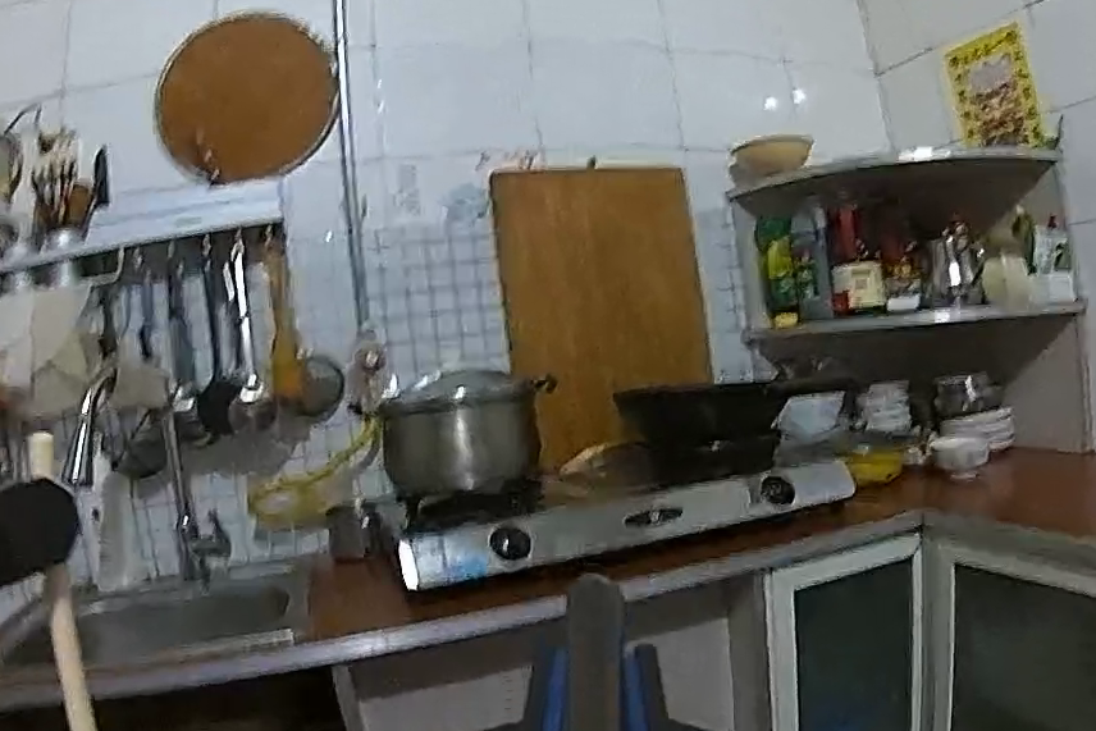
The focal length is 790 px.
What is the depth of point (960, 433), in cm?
153.4
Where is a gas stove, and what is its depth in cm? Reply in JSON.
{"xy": [555, 520], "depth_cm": 106.4}
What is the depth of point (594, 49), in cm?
156.2
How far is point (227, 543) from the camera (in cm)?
124.9
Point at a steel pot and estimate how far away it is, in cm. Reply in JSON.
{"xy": [455, 434], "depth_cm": 112.6}
